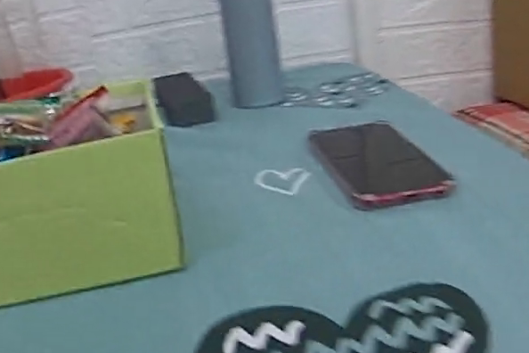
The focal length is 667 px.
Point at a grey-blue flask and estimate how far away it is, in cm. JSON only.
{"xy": [245, 25], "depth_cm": 69.1}
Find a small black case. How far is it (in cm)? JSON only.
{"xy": [185, 99], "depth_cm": 70.0}
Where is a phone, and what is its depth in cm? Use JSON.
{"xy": [379, 166], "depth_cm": 49.9}
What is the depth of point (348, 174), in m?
0.493
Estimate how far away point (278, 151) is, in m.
0.587
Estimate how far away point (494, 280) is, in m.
0.354
